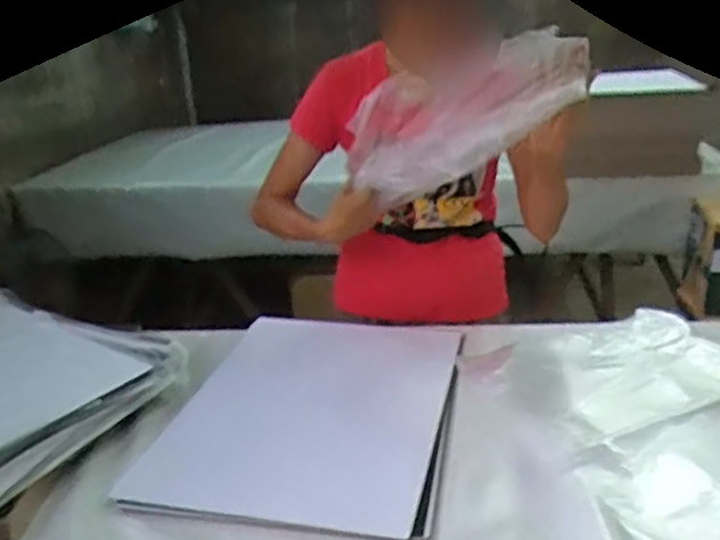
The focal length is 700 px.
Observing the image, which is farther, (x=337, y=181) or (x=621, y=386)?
(x=337, y=181)

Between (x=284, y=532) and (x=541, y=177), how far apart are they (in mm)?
637

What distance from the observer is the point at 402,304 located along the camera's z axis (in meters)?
1.311

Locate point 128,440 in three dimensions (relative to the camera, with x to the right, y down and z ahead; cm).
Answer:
(-31.7, 23.3, 95.8)

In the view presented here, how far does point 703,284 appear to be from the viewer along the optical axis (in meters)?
2.051

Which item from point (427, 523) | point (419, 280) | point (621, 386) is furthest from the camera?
point (419, 280)

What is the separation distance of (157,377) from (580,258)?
77.22 inches

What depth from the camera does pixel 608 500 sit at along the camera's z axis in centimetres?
80.6

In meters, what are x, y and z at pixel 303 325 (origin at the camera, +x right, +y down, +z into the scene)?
(-0.098, 0.096, 1.215)

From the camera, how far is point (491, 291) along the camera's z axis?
1.298 metres

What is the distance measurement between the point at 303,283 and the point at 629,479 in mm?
1877

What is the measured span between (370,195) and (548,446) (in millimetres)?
441

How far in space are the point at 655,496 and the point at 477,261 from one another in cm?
56.1

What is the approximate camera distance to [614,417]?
3.130 ft

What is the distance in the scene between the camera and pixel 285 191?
120.3cm

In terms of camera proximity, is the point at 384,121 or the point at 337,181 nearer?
the point at 384,121

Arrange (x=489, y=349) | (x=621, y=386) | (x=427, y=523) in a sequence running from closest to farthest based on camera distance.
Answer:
(x=427, y=523) < (x=621, y=386) < (x=489, y=349)

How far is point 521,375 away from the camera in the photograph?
3.559ft

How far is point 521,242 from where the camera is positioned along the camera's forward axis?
1462 mm

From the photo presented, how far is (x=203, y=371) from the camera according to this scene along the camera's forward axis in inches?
46.67

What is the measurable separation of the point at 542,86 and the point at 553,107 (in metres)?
0.057

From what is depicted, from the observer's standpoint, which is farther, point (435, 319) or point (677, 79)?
point (677, 79)

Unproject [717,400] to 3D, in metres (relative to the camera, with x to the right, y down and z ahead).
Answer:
(0.506, 0.185, 0.991)
